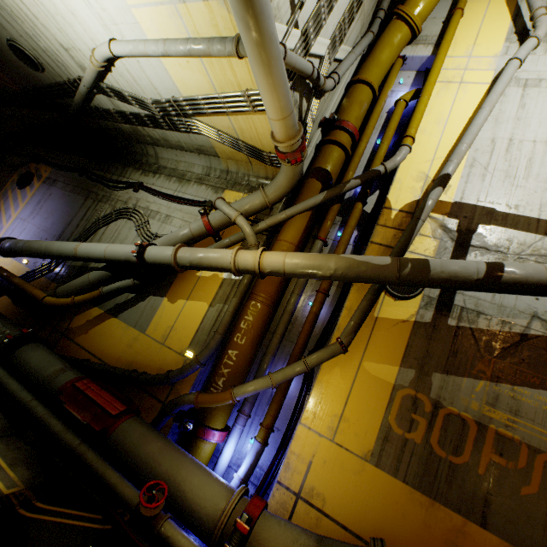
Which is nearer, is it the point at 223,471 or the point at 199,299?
the point at 223,471

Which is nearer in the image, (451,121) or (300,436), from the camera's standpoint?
(300,436)

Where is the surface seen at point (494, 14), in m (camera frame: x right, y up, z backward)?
(6.09, 7.15, -7.54)

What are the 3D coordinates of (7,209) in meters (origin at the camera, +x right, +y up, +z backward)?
(-10.36, 2.48, -10.64)

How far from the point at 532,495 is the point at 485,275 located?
10.8 ft

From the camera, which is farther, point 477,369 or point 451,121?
point 451,121

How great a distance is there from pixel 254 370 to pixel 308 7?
24.7ft

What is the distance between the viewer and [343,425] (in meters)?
5.01

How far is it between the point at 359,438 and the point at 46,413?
5.62 meters

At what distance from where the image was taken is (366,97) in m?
7.55

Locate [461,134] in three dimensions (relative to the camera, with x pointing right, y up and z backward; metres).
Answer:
(4.45, 3.29, -6.49)

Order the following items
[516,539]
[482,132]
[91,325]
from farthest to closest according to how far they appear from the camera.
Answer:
[91,325] → [482,132] → [516,539]

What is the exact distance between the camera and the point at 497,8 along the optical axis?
759cm

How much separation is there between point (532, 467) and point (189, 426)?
18.6ft

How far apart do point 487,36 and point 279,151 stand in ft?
23.1

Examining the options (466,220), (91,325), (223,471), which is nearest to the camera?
(223,471)

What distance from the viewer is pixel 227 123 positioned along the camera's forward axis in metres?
6.35

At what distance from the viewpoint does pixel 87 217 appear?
360 inches

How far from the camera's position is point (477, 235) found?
5.57 meters

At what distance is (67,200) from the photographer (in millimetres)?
9789

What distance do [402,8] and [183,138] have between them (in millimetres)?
6788

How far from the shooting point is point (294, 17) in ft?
15.7

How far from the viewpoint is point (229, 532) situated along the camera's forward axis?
12.5ft
